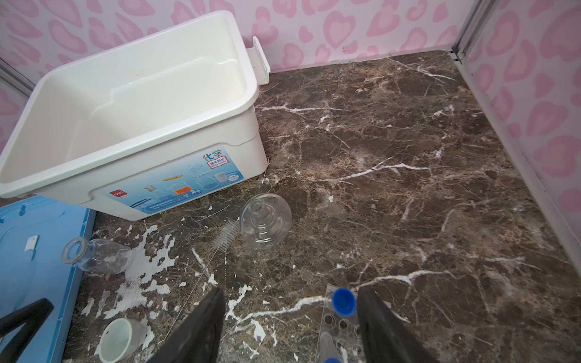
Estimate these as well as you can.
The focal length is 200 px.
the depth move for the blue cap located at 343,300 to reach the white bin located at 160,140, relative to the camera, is farther
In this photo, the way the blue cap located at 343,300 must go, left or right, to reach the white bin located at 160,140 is left.
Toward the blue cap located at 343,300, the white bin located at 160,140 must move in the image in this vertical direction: down.
